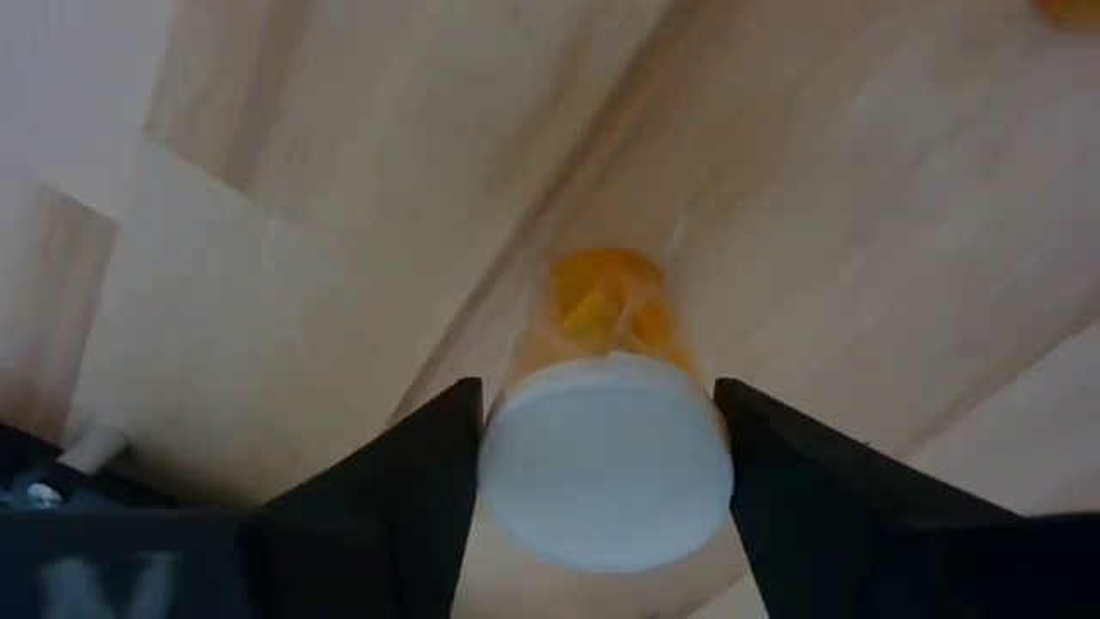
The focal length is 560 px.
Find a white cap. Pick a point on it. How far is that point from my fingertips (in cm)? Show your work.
Where the fingertips would meet: at (605, 412), depth ≈ 11.0 cm
White cap: at (605, 466), depth ≈ 9.5 cm
Forward = object depth − fingertip depth = 9.5 − 11.0 = -1.5 cm
Right of the fingertips ≈ -0.1 cm
Down from the fingertips ≈ 0.7 cm
Distance = √(forward² + right² + down²) = √((-1.5)² + (-0.1)² + 0.7²) = 1.7 cm
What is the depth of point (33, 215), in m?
0.156
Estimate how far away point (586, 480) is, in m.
0.096
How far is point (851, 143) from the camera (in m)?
0.131
